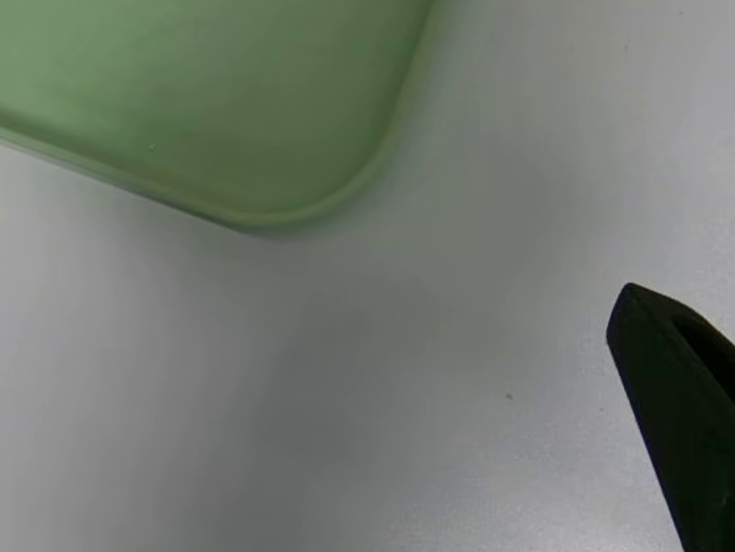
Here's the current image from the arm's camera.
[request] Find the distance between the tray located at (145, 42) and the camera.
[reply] 9.0 inches
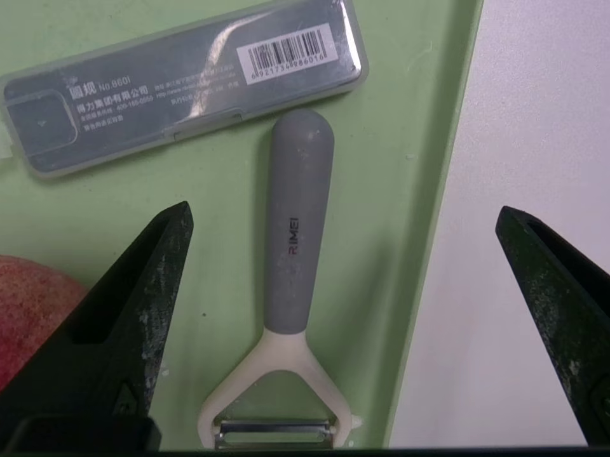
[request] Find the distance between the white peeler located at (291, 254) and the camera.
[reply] 6.0 inches
